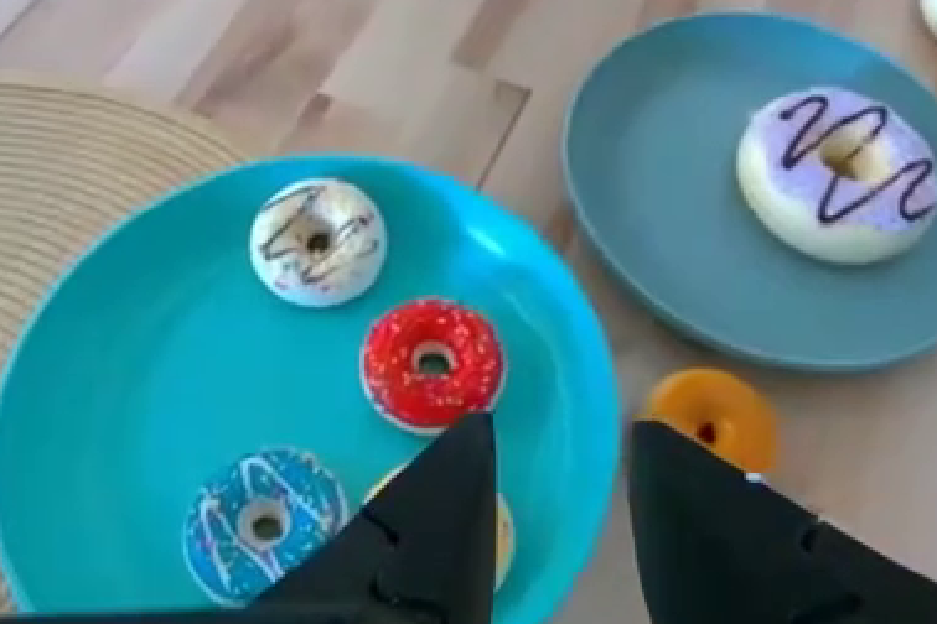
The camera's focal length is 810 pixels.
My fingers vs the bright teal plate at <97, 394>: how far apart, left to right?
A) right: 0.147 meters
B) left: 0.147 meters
B
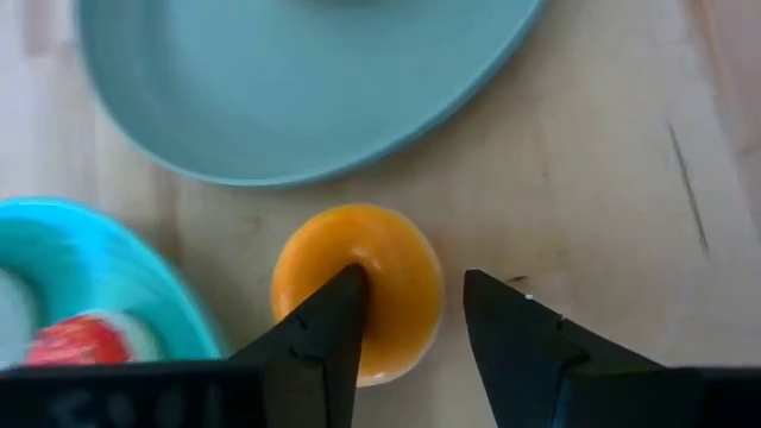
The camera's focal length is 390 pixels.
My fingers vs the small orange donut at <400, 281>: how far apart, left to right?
left: 0.006 meters
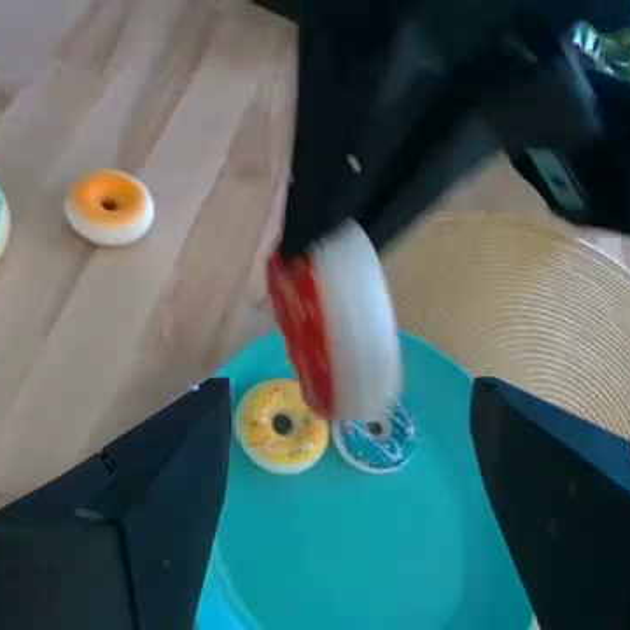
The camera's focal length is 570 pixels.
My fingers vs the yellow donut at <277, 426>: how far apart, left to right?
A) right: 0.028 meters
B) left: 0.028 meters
B
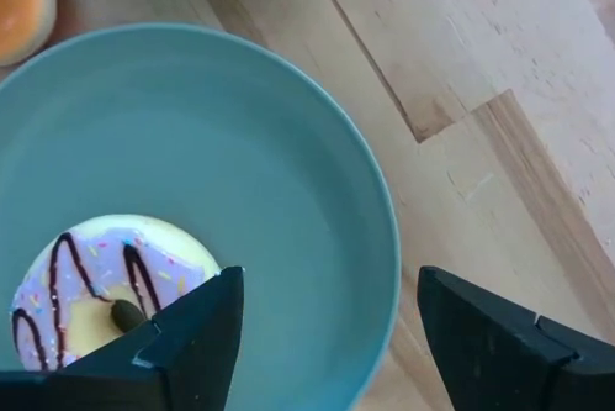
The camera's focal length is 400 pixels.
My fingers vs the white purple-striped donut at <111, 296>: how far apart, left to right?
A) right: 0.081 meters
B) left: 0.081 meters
B
